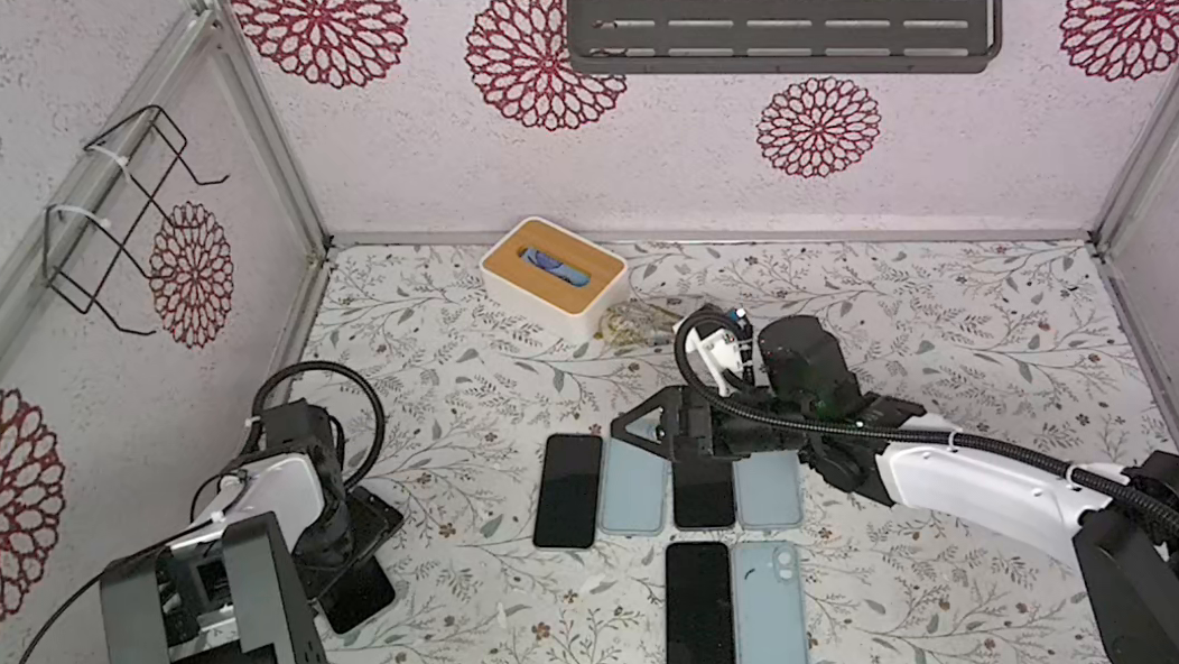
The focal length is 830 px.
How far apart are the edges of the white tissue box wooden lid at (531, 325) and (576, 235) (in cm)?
15.0
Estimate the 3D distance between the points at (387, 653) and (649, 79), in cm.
73.3
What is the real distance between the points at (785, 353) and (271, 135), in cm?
79.6
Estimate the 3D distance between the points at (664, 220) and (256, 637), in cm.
89.1
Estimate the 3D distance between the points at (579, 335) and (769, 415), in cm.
42.0
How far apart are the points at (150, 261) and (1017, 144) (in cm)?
109.1
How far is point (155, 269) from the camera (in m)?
0.90
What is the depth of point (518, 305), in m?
1.10
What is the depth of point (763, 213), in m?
1.26
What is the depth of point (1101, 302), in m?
1.17
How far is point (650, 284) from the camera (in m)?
1.19
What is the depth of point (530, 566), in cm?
92.4
